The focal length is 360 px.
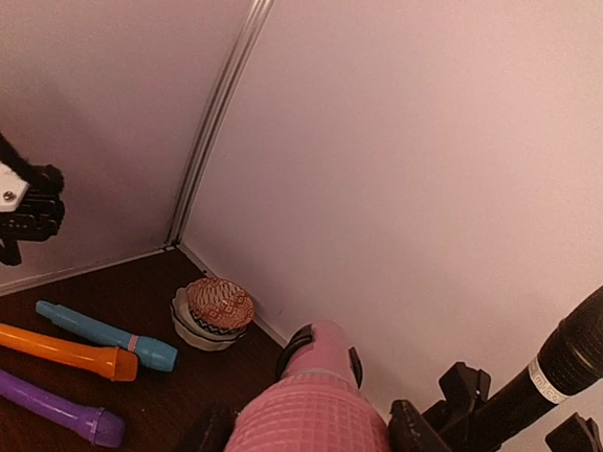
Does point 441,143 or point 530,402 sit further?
point 441,143

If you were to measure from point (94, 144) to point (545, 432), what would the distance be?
0.892 m

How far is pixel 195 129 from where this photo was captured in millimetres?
668

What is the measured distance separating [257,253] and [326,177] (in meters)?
0.208

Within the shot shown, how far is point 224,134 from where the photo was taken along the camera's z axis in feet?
2.223

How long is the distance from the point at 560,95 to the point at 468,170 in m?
0.177

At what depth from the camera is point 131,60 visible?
1.521ft

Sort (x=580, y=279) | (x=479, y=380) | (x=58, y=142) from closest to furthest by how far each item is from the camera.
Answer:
(x=479, y=380)
(x=580, y=279)
(x=58, y=142)

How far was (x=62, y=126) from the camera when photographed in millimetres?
430

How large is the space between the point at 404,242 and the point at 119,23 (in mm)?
539

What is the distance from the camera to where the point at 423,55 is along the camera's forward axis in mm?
465

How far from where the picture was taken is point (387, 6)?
47.7 cm

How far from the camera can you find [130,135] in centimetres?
55.0

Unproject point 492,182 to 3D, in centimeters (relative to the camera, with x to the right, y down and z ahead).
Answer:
(26.7, -6.1, 44.7)

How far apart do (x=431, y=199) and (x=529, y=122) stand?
0.184 metres

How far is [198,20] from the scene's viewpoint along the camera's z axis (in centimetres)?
51.1

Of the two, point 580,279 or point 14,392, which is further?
point 580,279

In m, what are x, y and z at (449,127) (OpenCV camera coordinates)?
(0.212, -0.142, 0.466)

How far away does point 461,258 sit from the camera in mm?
487

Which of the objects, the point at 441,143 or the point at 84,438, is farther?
the point at 441,143

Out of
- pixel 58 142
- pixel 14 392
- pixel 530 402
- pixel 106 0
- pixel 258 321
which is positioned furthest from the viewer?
pixel 258 321

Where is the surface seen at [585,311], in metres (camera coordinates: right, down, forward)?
(0.157, 0.047, 0.149)

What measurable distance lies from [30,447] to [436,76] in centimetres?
72.8
